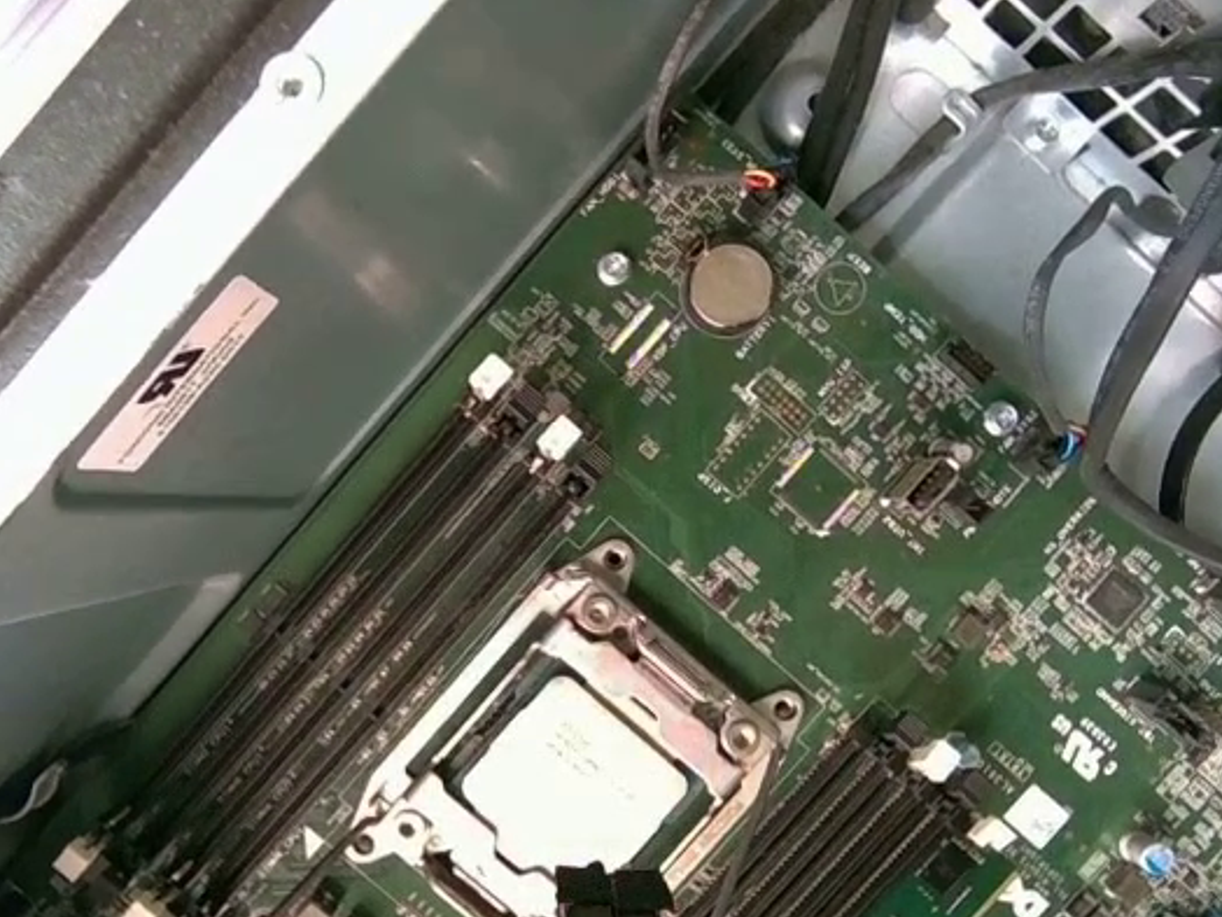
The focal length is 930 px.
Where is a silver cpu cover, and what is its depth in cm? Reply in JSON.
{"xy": [584, 743], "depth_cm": 21.9}
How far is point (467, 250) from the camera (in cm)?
18.3
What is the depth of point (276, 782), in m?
0.227
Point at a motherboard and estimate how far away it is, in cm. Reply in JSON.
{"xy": [719, 556], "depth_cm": 22.5}
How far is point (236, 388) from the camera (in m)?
0.133
